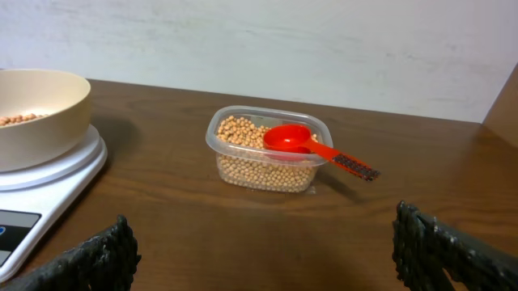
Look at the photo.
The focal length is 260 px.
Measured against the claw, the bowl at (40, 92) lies left.
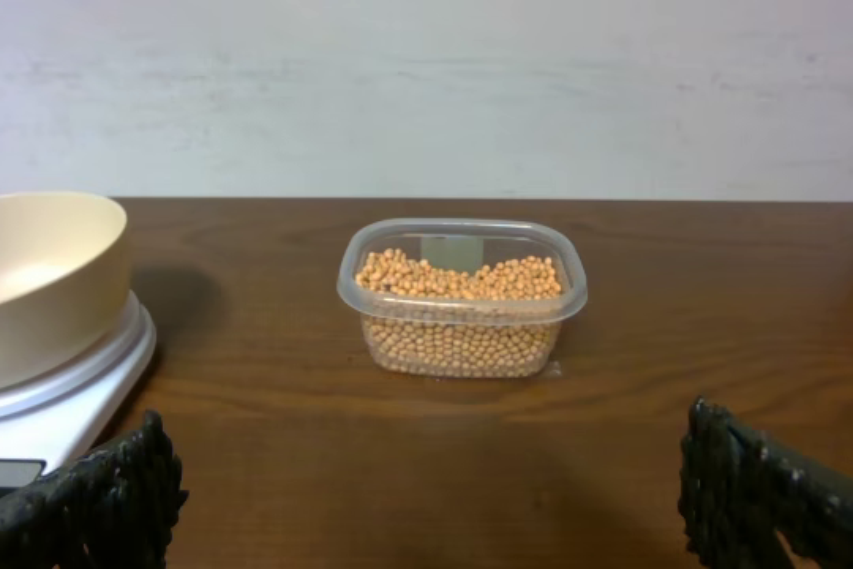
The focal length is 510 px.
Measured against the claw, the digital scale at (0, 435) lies left.
